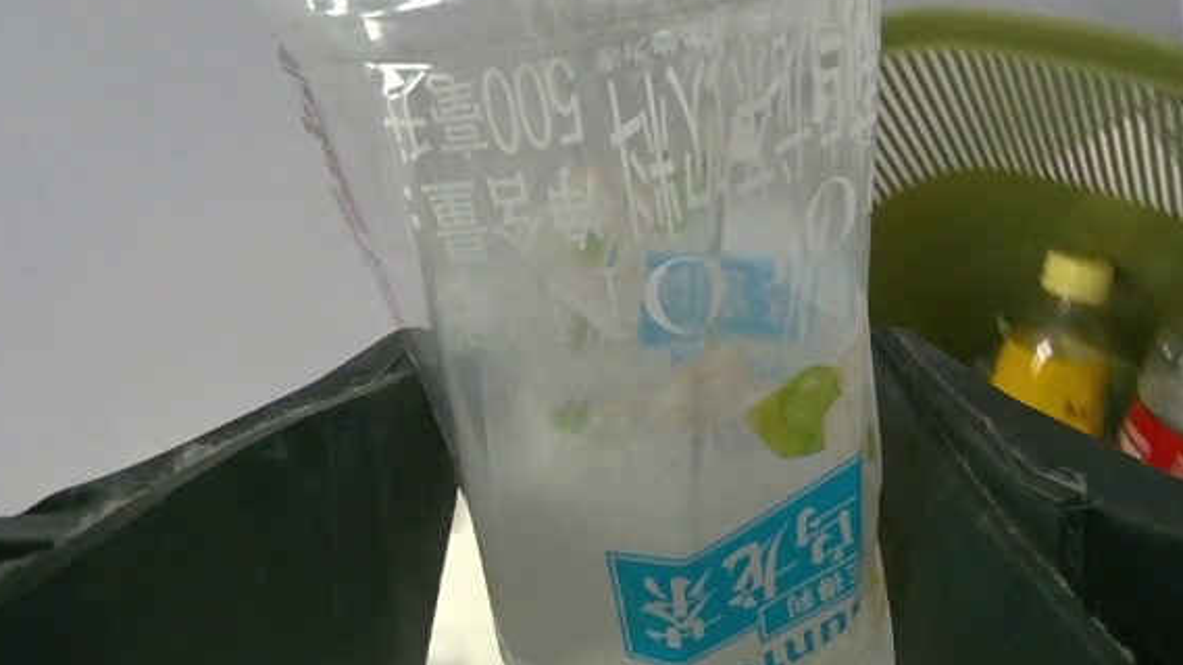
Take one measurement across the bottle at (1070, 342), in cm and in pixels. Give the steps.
Physical size ≈ 4.4 cm
Edges: (1011, 329), (1106, 350)
Apparent size = sqrt((1106 - 1011)^2 + (350 - 329)^2) = 97 px
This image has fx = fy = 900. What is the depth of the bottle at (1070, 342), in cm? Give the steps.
Distance from the camera = focal length * physical size / apparent size = 900 * 4.4 / 97 = 40.8 cm
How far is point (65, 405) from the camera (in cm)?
65.7
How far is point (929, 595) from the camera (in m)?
0.107
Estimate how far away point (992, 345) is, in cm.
53.4
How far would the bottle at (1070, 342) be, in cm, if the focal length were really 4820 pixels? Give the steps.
Distance from the camera = focal length * physical size / apparent size = 4820 * 4.4 / 97 = 218.6 cm
